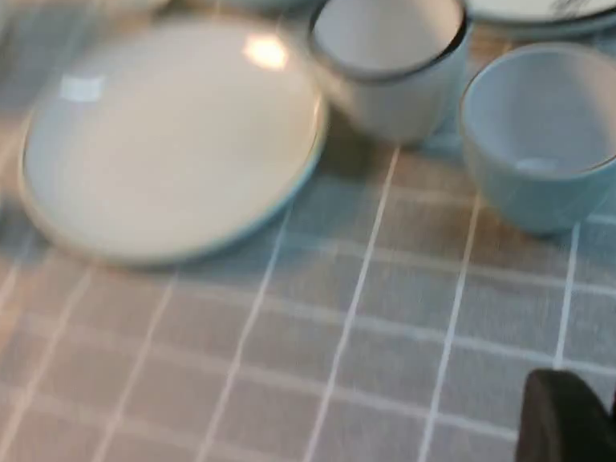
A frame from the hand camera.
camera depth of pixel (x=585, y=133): 33.8 cm.
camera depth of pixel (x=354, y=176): 39.4 cm.
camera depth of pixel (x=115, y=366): 36.6 cm.
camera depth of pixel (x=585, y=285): 33.8 cm.
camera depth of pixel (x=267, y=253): 38.0 cm.
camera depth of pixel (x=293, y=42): 45.1 cm.
